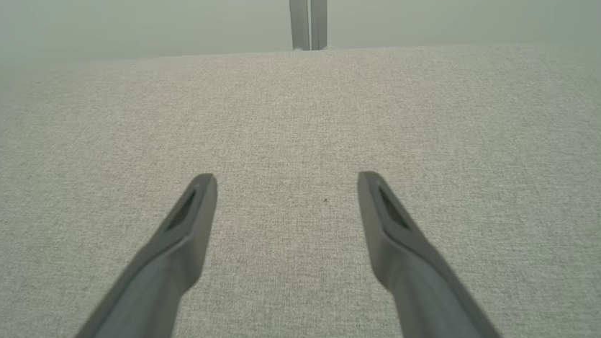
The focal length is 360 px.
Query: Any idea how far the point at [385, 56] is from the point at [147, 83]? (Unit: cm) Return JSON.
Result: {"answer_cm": 28.9}
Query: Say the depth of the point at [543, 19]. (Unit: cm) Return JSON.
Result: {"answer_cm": 69.9}
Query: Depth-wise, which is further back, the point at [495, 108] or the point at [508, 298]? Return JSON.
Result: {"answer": "point at [495, 108]"}
